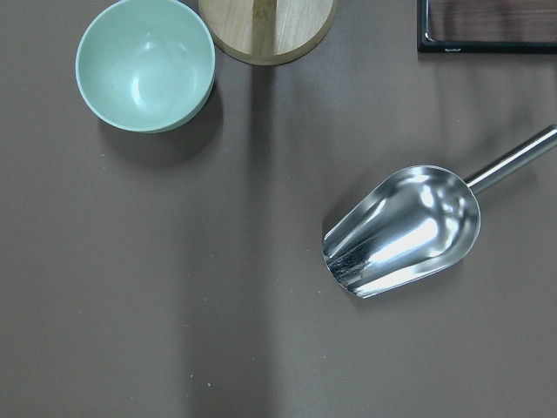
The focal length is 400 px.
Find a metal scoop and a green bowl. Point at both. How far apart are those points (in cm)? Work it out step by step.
Metal scoop: at (416, 224), depth ≈ 38.2 cm
Green bowl: at (145, 57), depth ≈ 42.8 cm
Gap in the image plane ≈ 32.4 cm
Depth gap = 42.8 − 38.2 = 4.6 cm
Total distance = √(gap in the image plane² + depth gap²) = √(32.4² + 4.6²) = 32.7 cm
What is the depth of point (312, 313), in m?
0.403
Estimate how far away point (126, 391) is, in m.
0.405
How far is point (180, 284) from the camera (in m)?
0.413
